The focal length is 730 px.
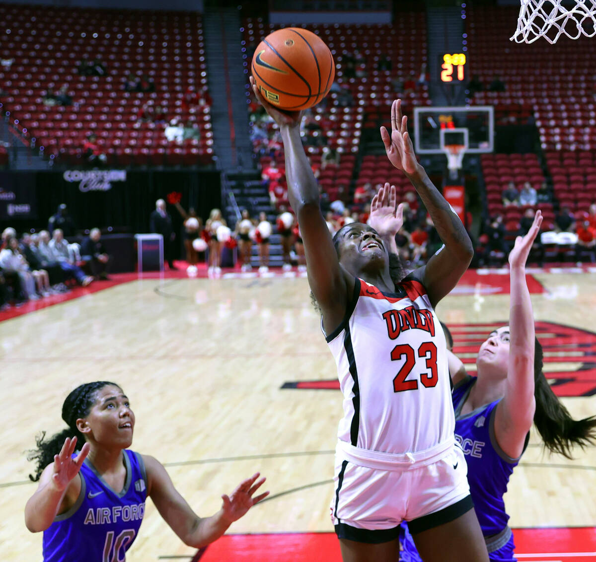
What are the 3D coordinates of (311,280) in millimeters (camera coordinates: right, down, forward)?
(36, -2, 1994)

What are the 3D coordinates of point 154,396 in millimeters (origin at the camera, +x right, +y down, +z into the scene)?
(-1234, 991, 6250)

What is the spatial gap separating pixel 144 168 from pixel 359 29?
1011 centimetres

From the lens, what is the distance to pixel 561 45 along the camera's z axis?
78.1 feet

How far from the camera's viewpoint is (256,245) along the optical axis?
18609mm

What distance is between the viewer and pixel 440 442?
2.05 metres

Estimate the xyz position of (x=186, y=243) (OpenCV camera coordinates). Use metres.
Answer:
(-2.76, -0.94, 18.00)

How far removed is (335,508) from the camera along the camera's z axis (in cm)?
205

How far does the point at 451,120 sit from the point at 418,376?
13.4 m

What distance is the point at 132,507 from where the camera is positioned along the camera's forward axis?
7.57 feet

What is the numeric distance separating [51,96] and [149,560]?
1934 centimetres

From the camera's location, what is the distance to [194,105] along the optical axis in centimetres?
2139

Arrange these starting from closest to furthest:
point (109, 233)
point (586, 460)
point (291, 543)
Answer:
point (291, 543) → point (586, 460) → point (109, 233)

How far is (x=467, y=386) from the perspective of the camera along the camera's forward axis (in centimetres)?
278

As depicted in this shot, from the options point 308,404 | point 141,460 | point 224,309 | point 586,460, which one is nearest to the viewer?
point 141,460

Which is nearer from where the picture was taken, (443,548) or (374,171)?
(443,548)

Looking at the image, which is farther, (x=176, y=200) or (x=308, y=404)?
(x=176, y=200)

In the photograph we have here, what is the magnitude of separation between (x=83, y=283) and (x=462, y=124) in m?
8.25

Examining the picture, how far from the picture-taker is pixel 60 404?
5.97 meters

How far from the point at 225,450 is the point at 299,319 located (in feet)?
17.7

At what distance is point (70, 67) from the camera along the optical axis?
21875 mm

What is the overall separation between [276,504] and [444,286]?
2.08 metres

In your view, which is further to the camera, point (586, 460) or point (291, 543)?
point (586, 460)
